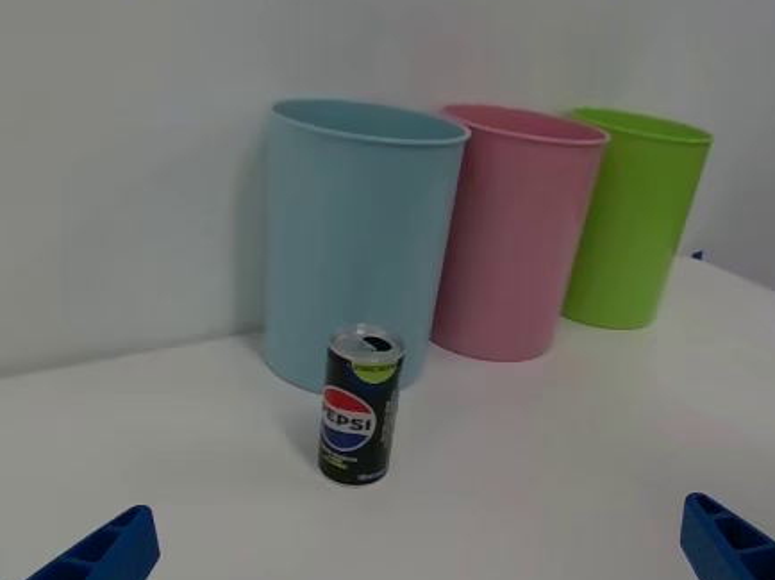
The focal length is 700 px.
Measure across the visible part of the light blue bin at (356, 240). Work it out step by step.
True size ≈ 26.4 cm
Opposite edges: (319, 392), (372, 104)
Size in the image = √((372 − 319)² + (392 − 104)²) = 293 px
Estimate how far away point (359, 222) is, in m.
0.530
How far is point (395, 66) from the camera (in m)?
0.660
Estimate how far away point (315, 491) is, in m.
0.483
